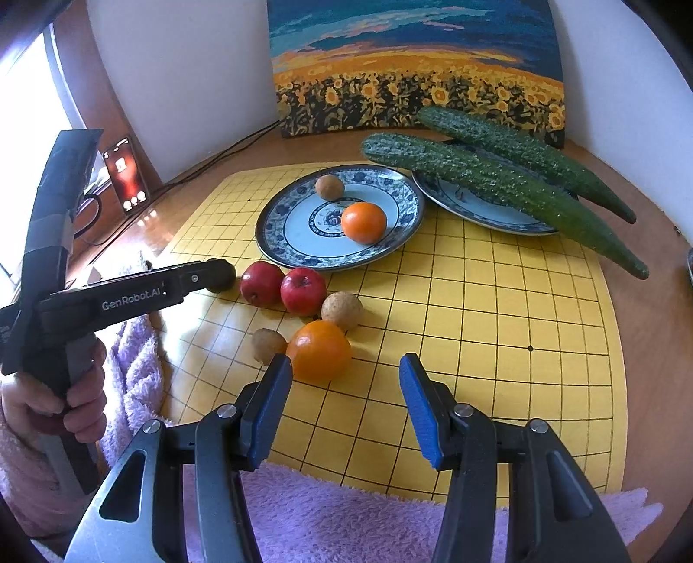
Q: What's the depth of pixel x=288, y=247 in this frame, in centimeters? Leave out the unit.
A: 21.5
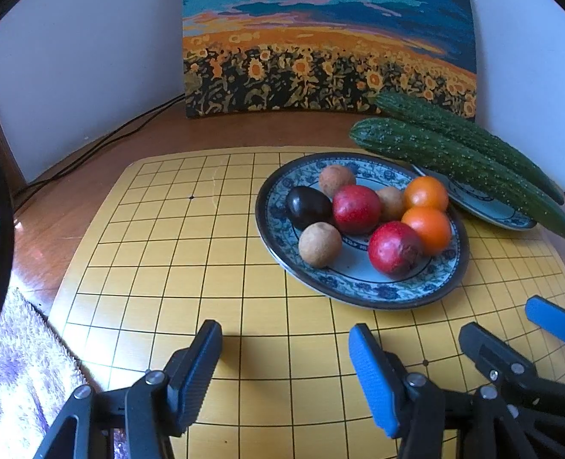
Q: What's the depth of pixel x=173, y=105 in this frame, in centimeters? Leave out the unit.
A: 38.9
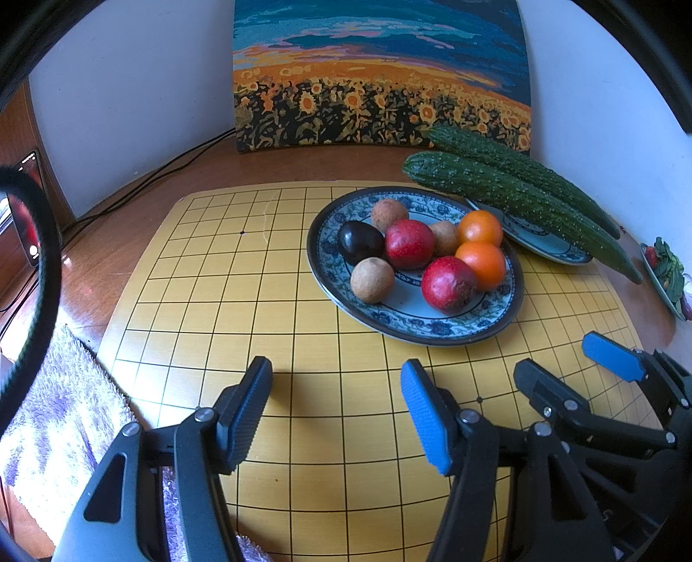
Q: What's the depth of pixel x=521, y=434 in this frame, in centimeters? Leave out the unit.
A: 6.3
